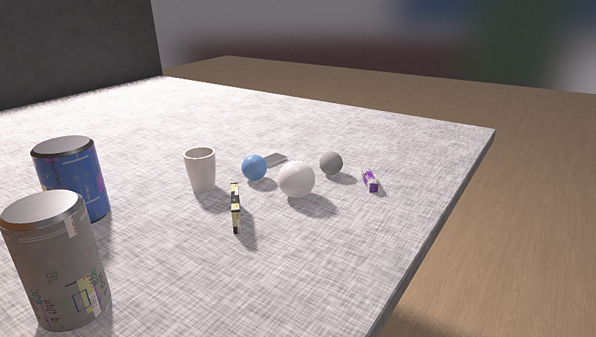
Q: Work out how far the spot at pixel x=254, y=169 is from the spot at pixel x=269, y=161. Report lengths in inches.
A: Roughly 3.3 inches.
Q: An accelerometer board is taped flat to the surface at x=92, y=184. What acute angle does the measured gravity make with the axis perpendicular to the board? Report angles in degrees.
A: Roughly 90°.
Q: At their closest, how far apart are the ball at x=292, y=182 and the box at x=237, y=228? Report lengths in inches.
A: Roughly 2.3 inches.
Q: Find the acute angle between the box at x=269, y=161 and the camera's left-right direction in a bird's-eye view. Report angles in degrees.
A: Roughly 46°.
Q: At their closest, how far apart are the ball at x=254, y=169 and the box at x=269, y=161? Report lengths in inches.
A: Roughly 1.1 inches.
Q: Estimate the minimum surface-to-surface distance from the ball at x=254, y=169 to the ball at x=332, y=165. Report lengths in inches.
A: Roughly 3.5 inches.
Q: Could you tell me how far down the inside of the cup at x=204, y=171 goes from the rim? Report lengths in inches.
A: Roughly 2.2 inches.
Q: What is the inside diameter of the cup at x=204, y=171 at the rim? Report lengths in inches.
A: Roughly 1.7 inches.
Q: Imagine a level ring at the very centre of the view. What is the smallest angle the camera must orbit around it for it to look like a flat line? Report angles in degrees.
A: Roughly 25°.
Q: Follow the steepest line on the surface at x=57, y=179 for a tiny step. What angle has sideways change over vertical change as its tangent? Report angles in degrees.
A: Roughly 0°.
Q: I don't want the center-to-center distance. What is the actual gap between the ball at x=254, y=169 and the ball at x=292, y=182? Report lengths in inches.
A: Roughly 1.7 inches.
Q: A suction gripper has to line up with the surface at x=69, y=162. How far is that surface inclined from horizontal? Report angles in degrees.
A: Roughly 90°.
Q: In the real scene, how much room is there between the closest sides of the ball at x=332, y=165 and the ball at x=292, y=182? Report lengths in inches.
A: Roughly 1.8 inches.
